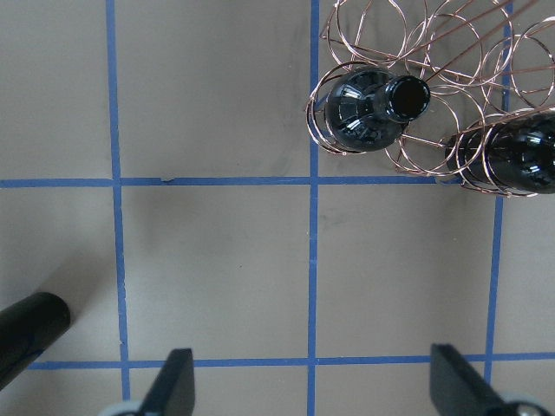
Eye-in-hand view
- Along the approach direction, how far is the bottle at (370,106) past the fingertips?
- 163 mm.
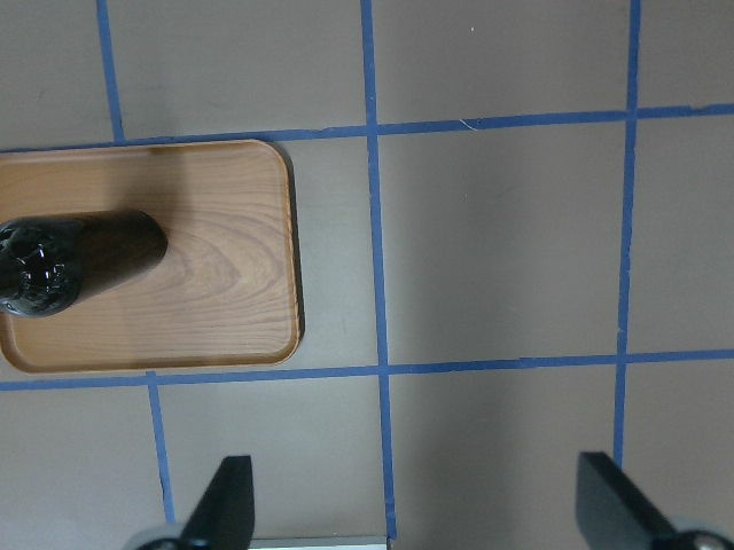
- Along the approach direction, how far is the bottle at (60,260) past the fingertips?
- 210 mm.
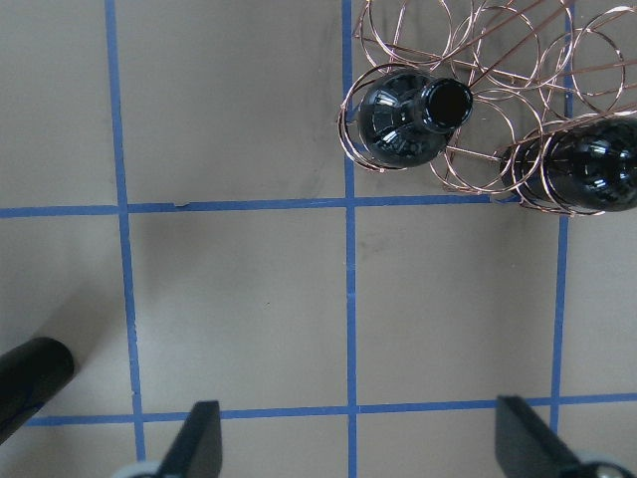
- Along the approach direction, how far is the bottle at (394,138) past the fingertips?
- 180 mm.
